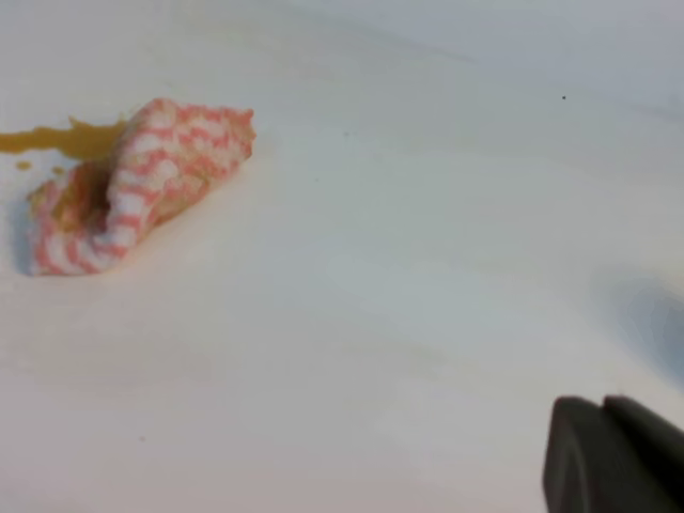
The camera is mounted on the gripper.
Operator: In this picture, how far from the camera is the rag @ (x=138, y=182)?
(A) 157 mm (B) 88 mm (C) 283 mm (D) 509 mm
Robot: C
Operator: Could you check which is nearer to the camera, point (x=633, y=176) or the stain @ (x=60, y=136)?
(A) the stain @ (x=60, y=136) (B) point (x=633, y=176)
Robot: A
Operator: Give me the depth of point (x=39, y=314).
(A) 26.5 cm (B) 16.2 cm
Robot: A
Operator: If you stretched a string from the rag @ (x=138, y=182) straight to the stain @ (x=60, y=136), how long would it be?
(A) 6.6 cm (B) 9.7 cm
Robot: B
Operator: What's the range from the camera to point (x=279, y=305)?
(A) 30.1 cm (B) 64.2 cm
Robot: A
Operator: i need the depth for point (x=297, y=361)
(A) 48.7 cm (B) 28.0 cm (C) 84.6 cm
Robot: B
